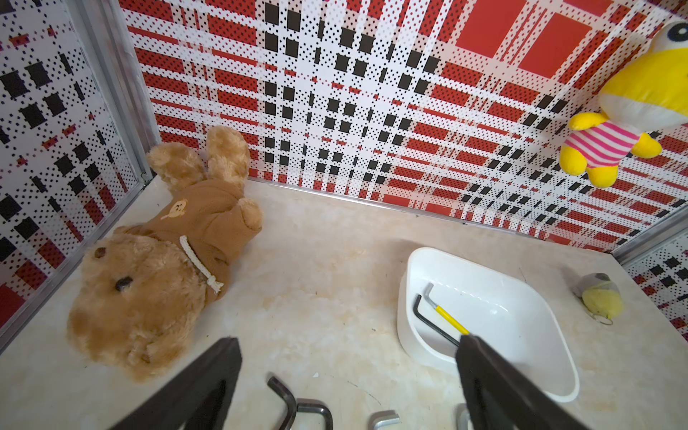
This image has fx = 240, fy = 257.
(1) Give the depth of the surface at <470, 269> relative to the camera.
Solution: 427 mm.
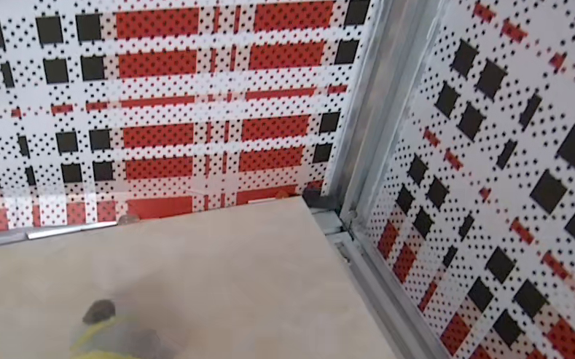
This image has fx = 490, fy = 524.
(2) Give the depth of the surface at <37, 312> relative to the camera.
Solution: 378 mm.
